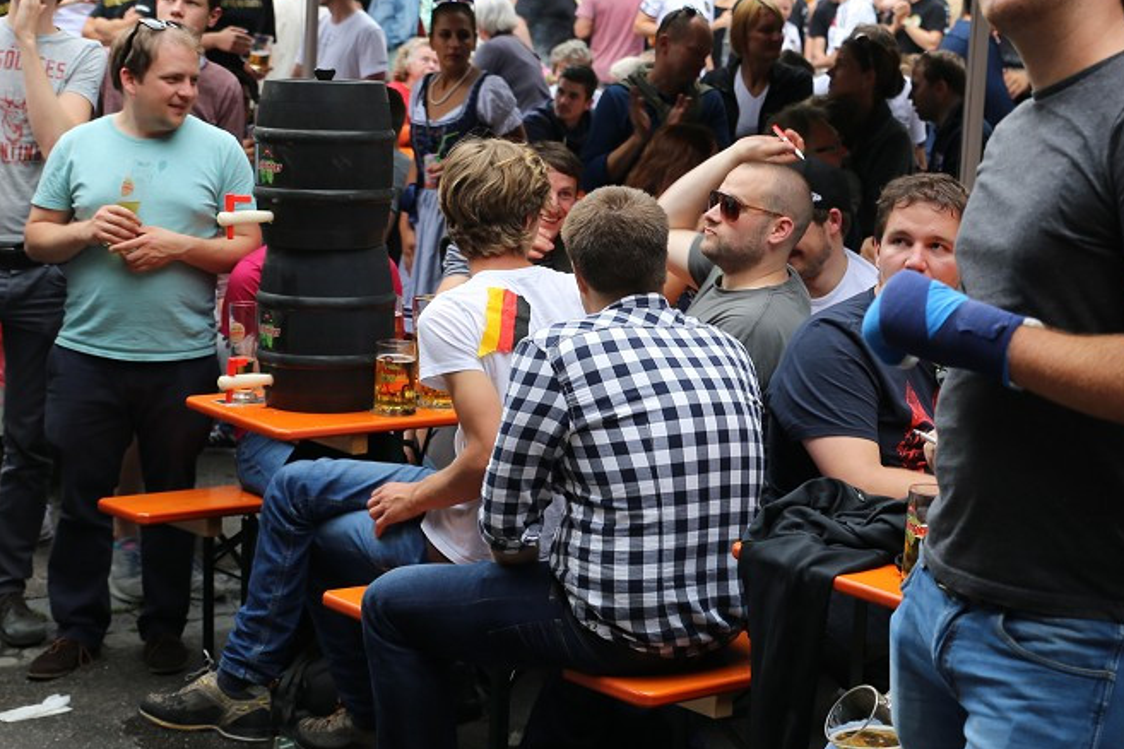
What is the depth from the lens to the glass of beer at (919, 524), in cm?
371.1
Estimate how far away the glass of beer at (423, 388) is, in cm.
557.0
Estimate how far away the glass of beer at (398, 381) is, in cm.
549.2
